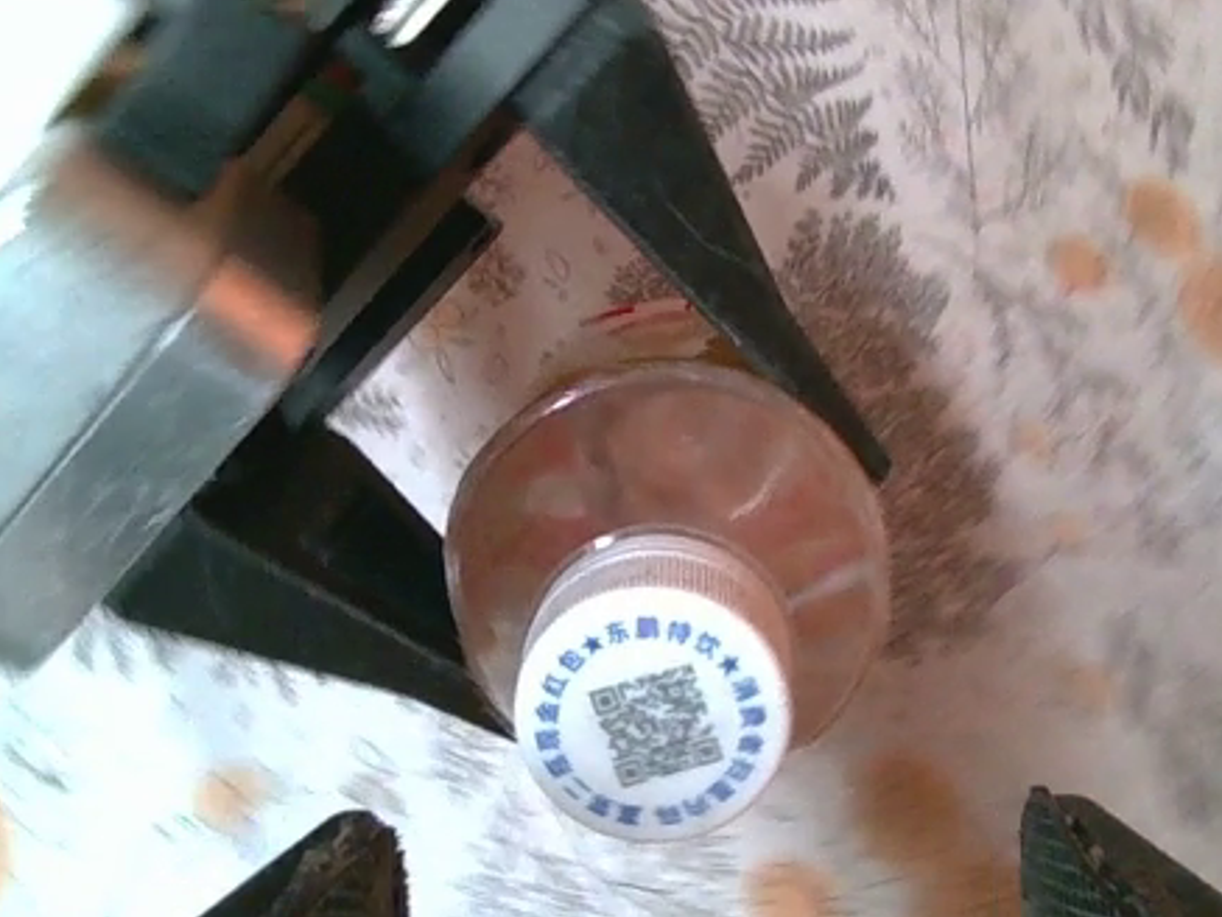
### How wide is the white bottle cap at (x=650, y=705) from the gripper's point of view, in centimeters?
2.9 cm

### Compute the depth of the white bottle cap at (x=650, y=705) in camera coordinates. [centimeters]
11.6 cm

